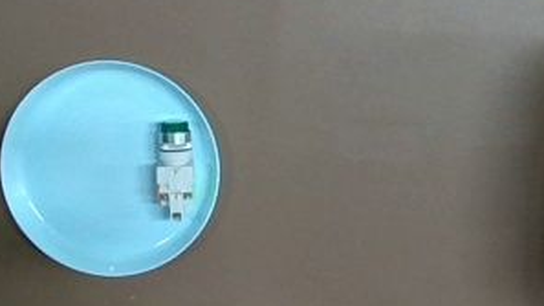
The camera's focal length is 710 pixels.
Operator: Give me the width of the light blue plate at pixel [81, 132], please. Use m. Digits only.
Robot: 0.185
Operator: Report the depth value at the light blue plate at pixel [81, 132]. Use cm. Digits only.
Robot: 60.6
